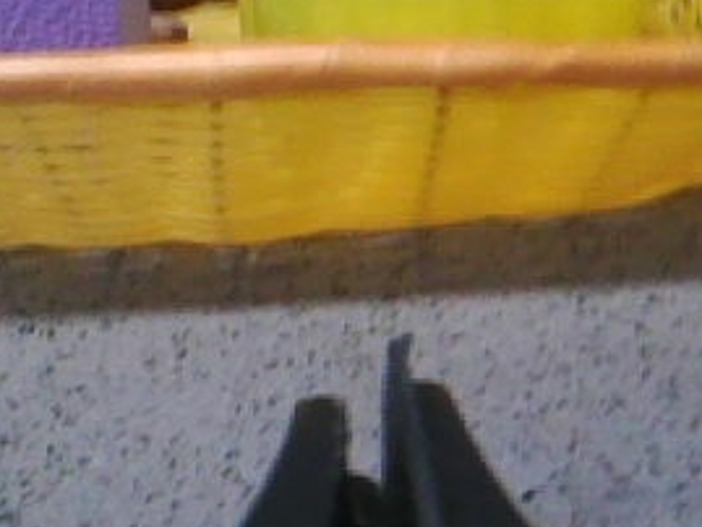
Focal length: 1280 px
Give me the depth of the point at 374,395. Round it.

It's 26 centimeters away.

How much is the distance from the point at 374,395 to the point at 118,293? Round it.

7 centimeters

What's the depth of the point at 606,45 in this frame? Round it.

Depth: 24 centimeters.

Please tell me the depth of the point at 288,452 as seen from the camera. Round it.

That's 10 centimeters.

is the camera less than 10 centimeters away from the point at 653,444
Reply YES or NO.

NO

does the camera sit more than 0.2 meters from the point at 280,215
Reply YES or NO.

YES

